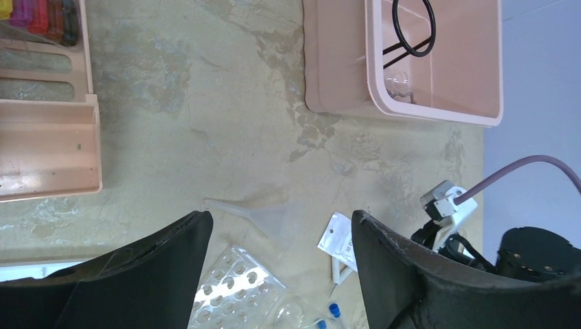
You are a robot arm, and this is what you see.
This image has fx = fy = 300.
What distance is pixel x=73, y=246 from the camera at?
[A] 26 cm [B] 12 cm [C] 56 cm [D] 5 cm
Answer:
A
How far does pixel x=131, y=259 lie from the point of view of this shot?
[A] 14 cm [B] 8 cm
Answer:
B
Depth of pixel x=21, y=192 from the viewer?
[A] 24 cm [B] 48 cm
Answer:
A
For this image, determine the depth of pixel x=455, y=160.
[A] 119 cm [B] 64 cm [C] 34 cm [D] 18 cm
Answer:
B
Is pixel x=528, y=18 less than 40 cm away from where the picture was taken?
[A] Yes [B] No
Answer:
B
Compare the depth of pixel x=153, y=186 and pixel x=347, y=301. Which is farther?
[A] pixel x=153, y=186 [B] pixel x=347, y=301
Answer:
B
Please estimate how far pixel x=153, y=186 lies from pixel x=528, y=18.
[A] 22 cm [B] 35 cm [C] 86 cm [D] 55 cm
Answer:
C
